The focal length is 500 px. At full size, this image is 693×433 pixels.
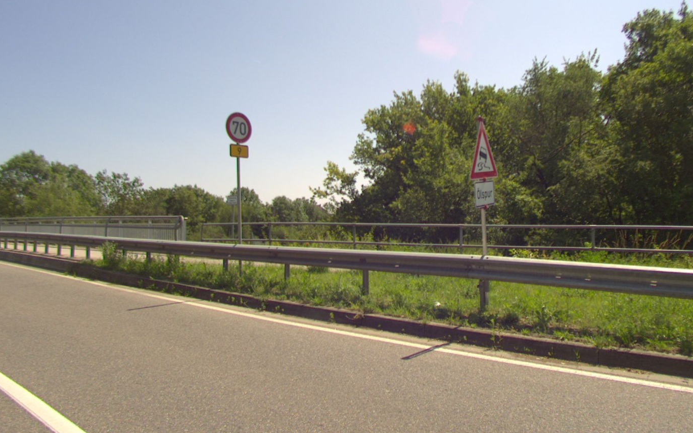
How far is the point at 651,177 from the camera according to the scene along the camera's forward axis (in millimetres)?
17474

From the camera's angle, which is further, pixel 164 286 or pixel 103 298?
pixel 164 286

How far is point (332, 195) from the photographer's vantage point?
1120 inches

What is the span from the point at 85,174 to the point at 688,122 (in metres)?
59.9

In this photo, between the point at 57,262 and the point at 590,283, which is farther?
the point at 57,262

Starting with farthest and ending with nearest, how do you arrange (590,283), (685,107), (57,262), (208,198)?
(208,198)
(685,107)
(57,262)
(590,283)

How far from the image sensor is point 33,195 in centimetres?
5140

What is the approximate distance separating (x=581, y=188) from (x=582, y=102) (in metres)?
5.40

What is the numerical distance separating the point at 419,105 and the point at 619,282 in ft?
73.8

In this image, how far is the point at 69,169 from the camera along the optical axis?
59.2 m

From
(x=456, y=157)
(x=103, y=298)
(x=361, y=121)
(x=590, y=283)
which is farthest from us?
(x=361, y=121)

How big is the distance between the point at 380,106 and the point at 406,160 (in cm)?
493

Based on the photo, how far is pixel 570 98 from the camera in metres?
21.9

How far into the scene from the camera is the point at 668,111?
18.2 m

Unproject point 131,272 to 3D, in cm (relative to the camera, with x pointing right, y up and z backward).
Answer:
(-500, -125, -1206)

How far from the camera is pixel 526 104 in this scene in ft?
91.0

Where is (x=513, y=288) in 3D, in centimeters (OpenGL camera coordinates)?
(265, -111, -786)

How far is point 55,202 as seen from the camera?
168 feet

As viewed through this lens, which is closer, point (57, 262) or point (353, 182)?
point (57, 262)

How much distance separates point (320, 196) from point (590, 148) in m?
14.0

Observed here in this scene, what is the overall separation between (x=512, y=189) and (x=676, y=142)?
602cm

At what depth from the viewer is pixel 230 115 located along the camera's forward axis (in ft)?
32.0

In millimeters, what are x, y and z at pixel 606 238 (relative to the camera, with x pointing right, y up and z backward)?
(10709, -896, -20217)
